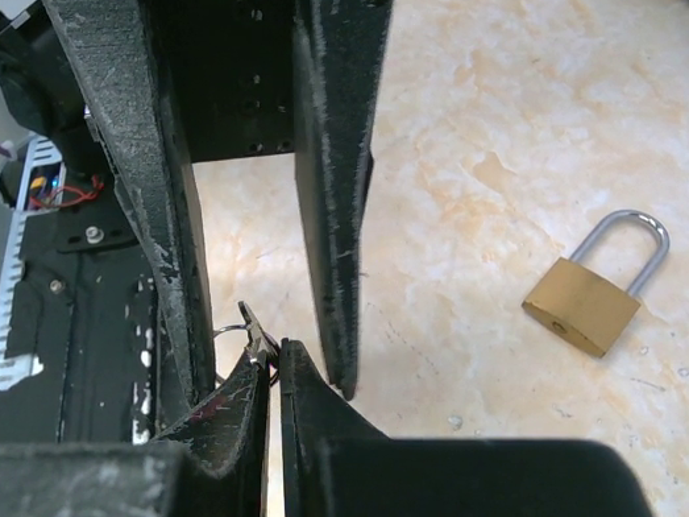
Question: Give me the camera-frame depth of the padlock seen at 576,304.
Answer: The picture puts the padlock seen at 576,304 at a depth of 0.32 metres.

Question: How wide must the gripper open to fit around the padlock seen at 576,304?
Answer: The padlock seen at 576,304 has a width of 0.05 metres.

